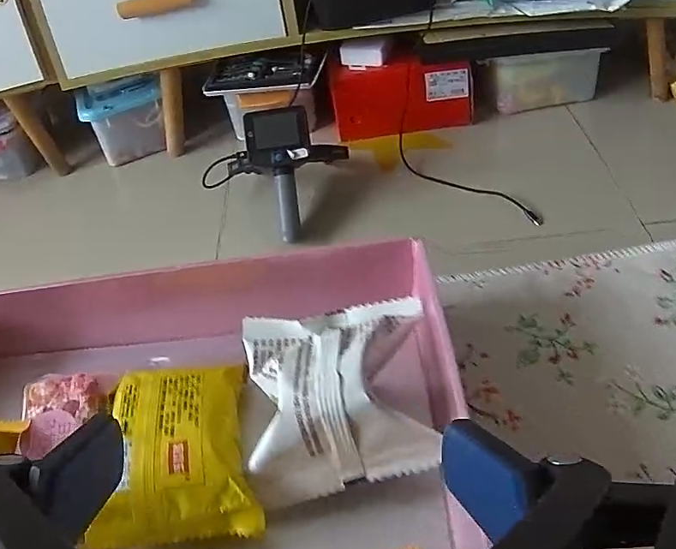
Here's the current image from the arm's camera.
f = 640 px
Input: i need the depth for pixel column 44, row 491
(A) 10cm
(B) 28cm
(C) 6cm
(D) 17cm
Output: A
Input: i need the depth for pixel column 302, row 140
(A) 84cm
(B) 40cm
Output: A
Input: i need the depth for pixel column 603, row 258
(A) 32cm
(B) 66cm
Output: A
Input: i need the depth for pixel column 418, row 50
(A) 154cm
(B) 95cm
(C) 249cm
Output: B
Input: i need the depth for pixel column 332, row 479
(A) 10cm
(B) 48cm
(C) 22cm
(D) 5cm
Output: C
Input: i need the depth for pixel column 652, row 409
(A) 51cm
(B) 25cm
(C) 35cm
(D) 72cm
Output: B
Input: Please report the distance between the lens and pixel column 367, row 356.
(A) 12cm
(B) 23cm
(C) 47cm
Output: B
